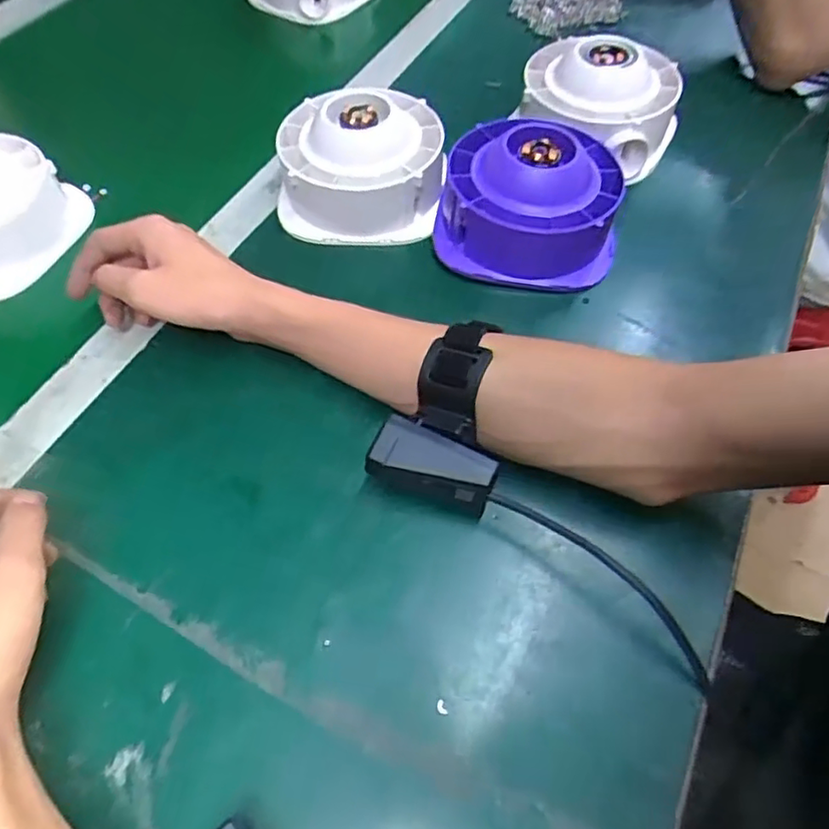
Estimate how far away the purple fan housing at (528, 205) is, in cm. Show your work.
Edges: (440, 202), (622, 202)
True span ~ 13.8 cm
Apparent span = 622 - 440 = 182 px
Focal length ~ 610 px
Distance = focal length * true span / apparent span = 610 * 13.8 / 182 = 46.3 cm
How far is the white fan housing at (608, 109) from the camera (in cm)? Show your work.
Edges: (530, 56), (671, 142)
True span ~ 14.1 cm
Apparent span = sqrt((671 - 530)**2 + (142 - 56)**2) = 165 px
Distance = focal length * true span / apparent span = 610 * 14.1 / 165 = 52.1 cm
